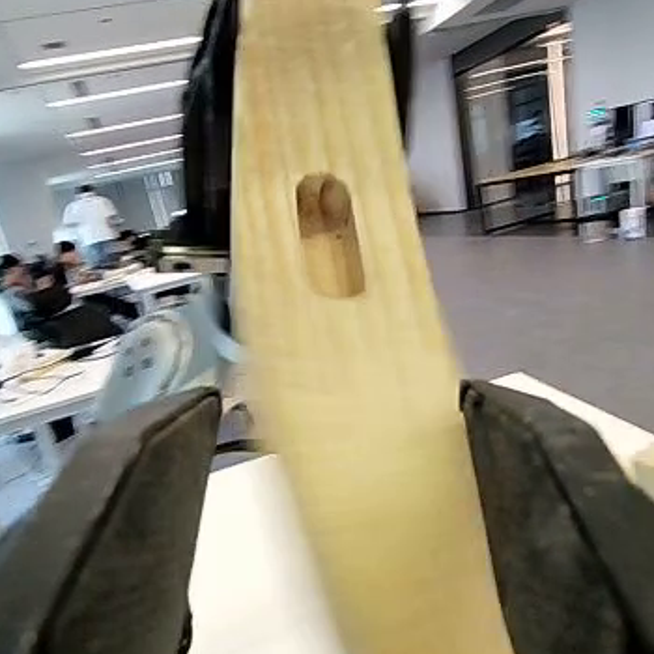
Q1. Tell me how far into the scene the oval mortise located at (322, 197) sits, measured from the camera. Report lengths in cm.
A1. 12.4

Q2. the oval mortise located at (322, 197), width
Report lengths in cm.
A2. 1.2

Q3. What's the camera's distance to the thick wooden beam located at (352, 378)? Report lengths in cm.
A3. 10.5

